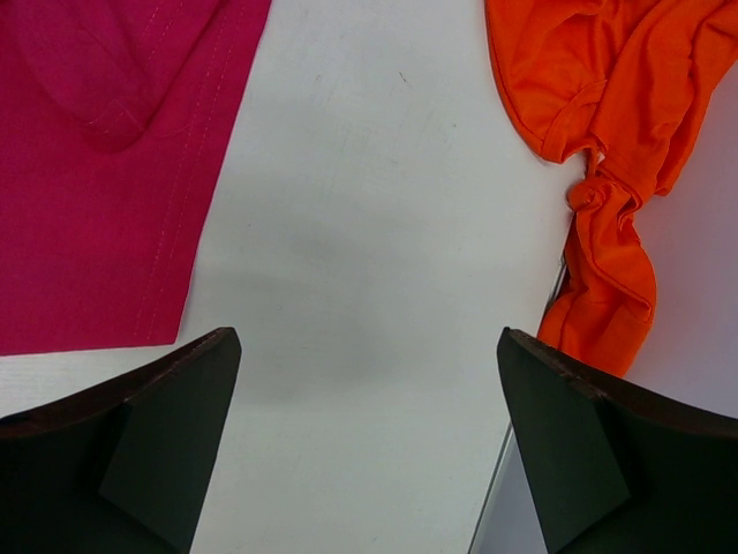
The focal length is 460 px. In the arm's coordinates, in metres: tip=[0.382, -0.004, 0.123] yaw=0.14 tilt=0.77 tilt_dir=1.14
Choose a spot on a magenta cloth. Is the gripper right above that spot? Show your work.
Magenta cloth: at (121, 91)
Where the gripper would land: (268, 270)
Error right in the image: about -0.063 m
Error up in the image: about 0.089 m
Image right, in the arm's axes = (cos(yaw), sin(yaw)) = (cos(0.14), sin(0.14)) = (0.990, 0.140)
Image up, in the arm's axes = (-sin(yaw), cos(yaw)) = (-0.140, 0.990)
Move = error right * image right + error up * image up = -0.063 * (0.990, 0.140) + 0.089 * (-0.140, 0.990) = (-0.075, 0.079) m
Goal = tip + move = (0.382, -0.004) + (-0.075, 0.079) = (0.307, 0.075) m
Distance to move = sqrt((-0.075)^2 + 0.079^2) = 0.109 m
Lined up (within 0.02 m)? 0.109 >= 0.02, so no
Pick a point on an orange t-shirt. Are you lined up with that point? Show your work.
Orange t-shirt: at (611, 80)
Where the gripper would land: (268, 270)
Error right in the image: about 0.259 m
Error up in the image: about 0.118 m
Image right, in the arm's axes = (cos(yaw), sin(yaw)) = (cos(0.14), sin(0.14)) = (0.990, 0.140)
Image up, in the arm's axes = (-sin(yaw), cos(yaw)) = (-0.140, 0.990)
Move = error right * image right + error up * image up = 0.259 * (0.990, 0.140) + 0.118 * (-0.140, 0.990) = (0.240, 0.153) m
Goal = tip + move = (0.382, -0.004) + (0.240, 0.153) = (0.622, 0.149) m
Distance to move = sqrt(0.240^2 + 0.153^2) = 0.285 m
Lined up (within 0.02 m)? 0.285 >= 0.02, so no
